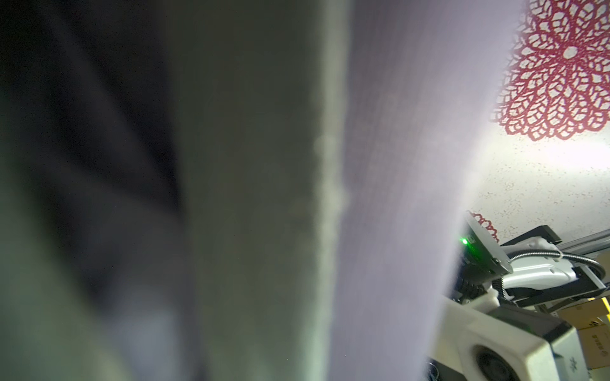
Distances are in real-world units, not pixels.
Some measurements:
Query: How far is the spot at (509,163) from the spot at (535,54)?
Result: 25.2 centimetres.
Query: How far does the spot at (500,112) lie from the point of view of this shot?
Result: 57.8 centimetres.
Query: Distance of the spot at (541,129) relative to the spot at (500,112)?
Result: 10.4 centimetres.
